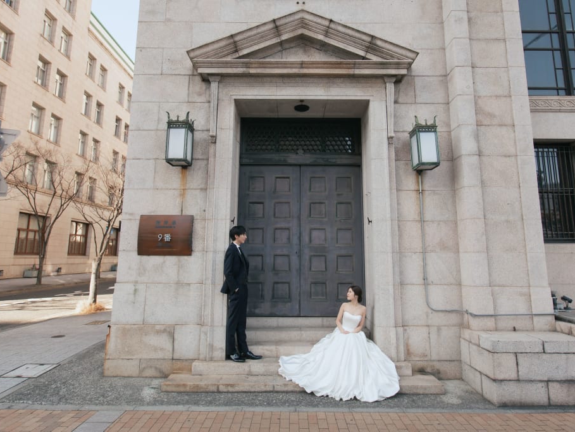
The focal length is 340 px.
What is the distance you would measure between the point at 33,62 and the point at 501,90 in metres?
30.4

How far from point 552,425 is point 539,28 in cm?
830

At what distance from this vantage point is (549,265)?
674 centimetres

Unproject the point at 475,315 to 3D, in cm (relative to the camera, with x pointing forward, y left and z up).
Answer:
(574, -325, -172)

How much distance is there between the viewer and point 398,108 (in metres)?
6.71

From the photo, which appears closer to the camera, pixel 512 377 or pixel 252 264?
pixel 512 377

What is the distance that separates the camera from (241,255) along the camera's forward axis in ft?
20.2

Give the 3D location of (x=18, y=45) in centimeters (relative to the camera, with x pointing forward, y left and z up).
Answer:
(2366, 1854, 1173)

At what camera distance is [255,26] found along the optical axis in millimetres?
6491

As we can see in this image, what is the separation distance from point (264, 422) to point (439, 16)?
8.18 metres

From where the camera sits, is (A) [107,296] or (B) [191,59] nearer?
(B) [191,59]

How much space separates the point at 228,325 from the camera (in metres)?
5.97

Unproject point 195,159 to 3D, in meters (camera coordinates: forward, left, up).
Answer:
(6.61, 1.78, 1.09)

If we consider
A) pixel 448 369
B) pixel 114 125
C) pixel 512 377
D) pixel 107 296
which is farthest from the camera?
pixel 114 125

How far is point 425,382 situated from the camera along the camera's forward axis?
5389 mm

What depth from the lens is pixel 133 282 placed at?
20.5ft

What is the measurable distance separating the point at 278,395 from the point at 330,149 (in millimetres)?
5111

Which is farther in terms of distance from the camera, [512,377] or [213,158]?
[213,158]

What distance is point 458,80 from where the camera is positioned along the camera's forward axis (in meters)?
6.44

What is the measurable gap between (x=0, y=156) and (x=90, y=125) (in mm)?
28591

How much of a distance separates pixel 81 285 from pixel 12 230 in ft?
18.7

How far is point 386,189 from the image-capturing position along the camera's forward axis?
6.36 meters

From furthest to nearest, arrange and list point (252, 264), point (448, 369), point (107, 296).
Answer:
point (107, 296)
point (252, 264)
point (448, 369)
